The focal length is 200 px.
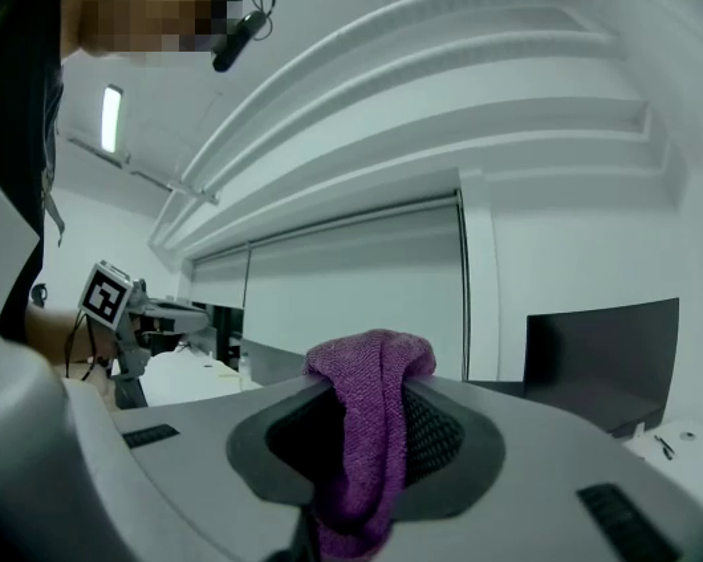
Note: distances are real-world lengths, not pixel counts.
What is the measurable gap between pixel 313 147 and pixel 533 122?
3.713 ft

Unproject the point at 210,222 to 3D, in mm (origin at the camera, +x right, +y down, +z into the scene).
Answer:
(-1443, -576, 1779)

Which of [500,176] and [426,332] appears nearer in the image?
[500,176]

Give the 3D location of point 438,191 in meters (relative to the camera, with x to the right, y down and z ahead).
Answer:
(0.422, -0.438, 0.868)

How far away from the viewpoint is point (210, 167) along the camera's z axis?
1.223 meters

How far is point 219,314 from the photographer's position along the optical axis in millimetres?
2131

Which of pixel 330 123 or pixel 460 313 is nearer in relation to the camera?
pixel 460 313

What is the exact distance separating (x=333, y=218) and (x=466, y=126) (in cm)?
89.5

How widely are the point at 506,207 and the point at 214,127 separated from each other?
3.190m

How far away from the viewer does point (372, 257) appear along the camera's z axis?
1084 millimetres

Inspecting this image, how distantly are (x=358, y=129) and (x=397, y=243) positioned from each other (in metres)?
0.630

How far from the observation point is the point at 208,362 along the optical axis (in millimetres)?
1312

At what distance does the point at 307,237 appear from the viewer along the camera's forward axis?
1387mm

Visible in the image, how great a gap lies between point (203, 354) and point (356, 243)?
1579 millimetres

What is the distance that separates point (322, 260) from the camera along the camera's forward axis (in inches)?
50.20

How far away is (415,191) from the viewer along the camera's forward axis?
895 millimetres

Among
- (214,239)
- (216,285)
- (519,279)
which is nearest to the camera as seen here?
(519,279)

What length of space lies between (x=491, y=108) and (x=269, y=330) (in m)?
1.854

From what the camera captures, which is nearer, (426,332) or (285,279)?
(426,332)

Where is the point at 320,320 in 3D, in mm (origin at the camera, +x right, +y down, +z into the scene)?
(-192, 240, 1219)

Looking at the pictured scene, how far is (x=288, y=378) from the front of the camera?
3.039ft

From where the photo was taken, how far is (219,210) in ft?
5.361

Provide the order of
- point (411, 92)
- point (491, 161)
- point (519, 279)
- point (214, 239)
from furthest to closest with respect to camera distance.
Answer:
point (214, 239) → point (411, 92) → point (491, 161) → point (519, 279)
